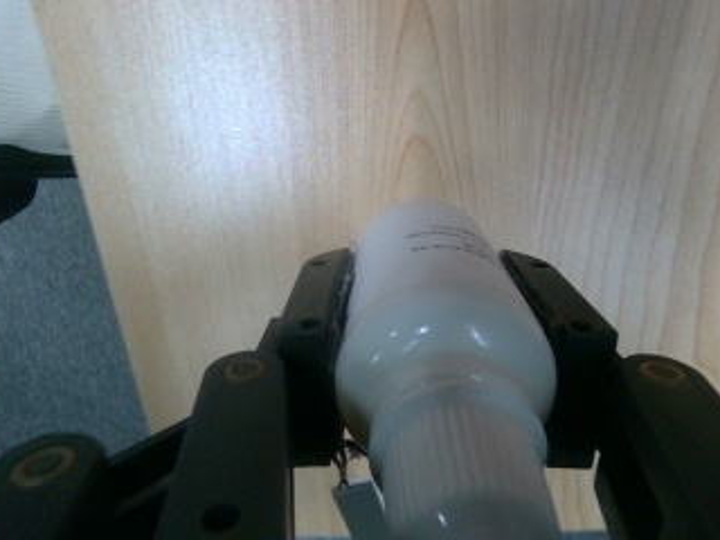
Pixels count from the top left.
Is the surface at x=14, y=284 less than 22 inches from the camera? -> no
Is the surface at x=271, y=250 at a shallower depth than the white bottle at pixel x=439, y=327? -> no
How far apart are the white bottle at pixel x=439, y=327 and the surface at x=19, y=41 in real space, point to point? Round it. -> approx. 9 inches
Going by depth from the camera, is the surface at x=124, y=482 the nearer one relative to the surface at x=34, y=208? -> yes
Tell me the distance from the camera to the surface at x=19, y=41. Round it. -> approx. 8 inches
